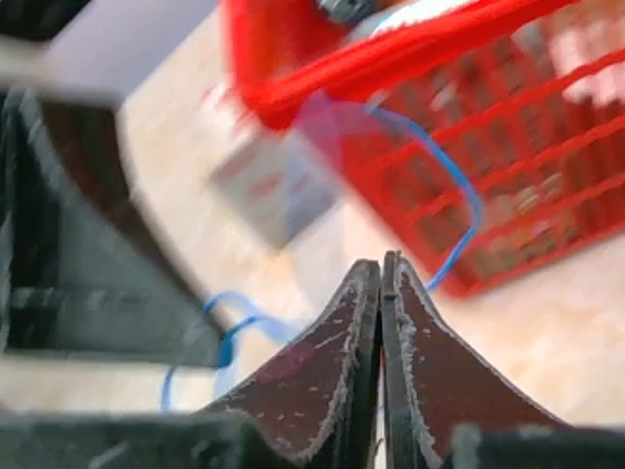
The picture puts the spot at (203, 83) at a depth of 83.4 cm.
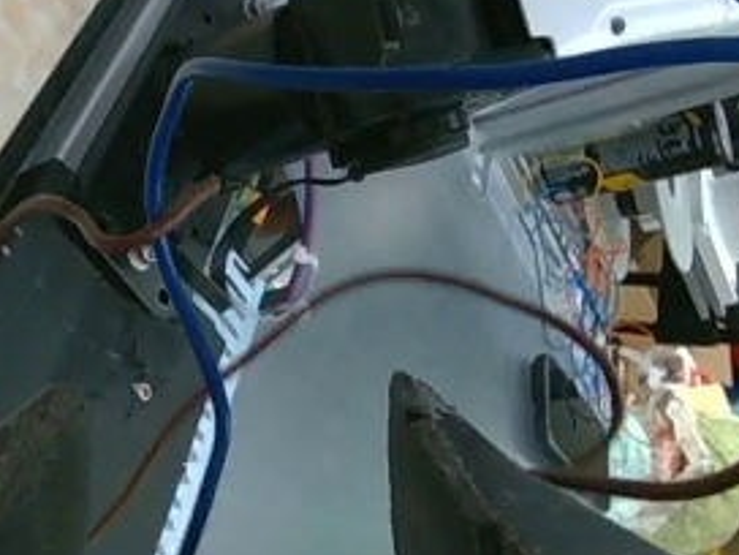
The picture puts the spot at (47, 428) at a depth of 11.6 cm.
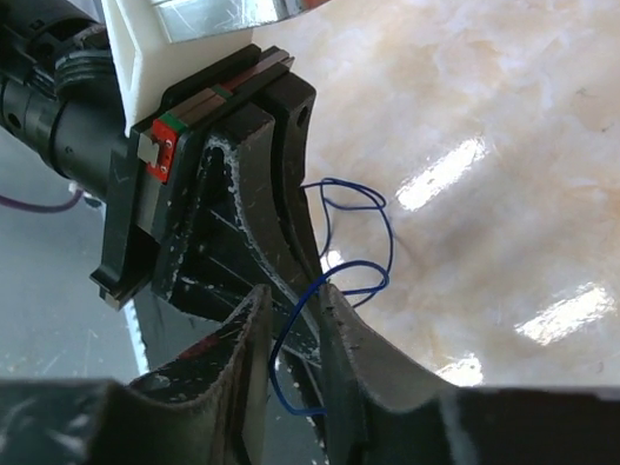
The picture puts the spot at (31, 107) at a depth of 16.0 cm.
